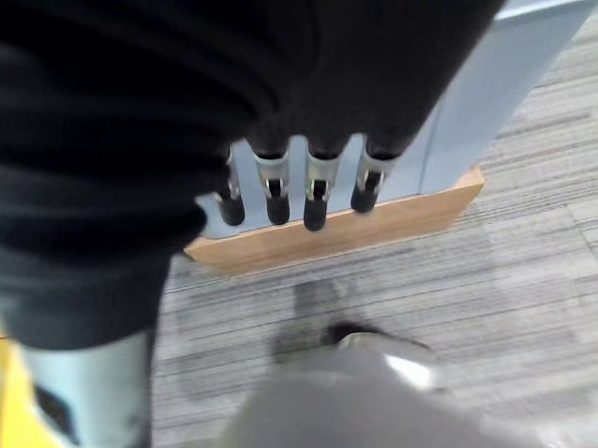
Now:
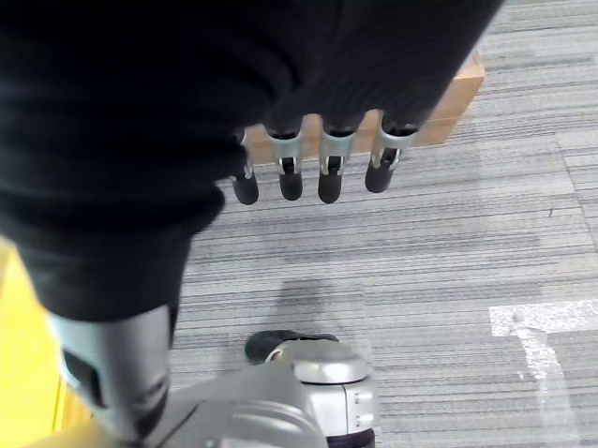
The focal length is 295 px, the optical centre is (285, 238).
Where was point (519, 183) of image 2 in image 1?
[539, 267]
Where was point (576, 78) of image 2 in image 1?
[578, 137]
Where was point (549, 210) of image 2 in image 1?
[579, 297]
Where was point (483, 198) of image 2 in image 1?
[502, 289]
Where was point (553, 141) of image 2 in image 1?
[567, 214]
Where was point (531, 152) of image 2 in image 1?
[545, 229]
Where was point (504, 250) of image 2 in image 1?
[538, 352]
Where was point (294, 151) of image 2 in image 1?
moved
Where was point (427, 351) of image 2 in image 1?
out of view
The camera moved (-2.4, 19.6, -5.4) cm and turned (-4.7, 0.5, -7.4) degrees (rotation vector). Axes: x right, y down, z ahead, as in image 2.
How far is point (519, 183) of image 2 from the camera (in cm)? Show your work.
In image 1: (539, 267)
Lens distortion: small
Without the rotation = (539, 267) rotated by (4.7, -0.5, 7.4) degrees = (528, 274)
Parallax in y = 274 − 183 = 91 px
Pixels from centre = 274 − 238 = 36 px
Depth = (focal length × move down − pixels from centre × move ahead) ÷ parallax = (295 × 19.6 − 36 × (-5.4)) ÷ 91 = (5782 − (-194.4)) ÷ 91 = 5976.4 ÷ 91 = 65.7 cm
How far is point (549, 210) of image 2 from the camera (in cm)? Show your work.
In image 1: (579, 297)
Lens distortion: small
Without the rotation = (579, 297) rotated by (4.7, -0.5, 7.4) degrees = (561, 308)
Parallax in y = 308 − 210 = 98 px
Pixels from centre = 308 − 238 = 70 px
Depth = (focal length × move down − pixels from centre × move ahead) ÷ parallax = (295 × 19.6 − 70 × (-5.4)) ÷ 98 = (5782 − (-378)) ÷ 98 = 6160 ÷ 98 = 62.9 cm
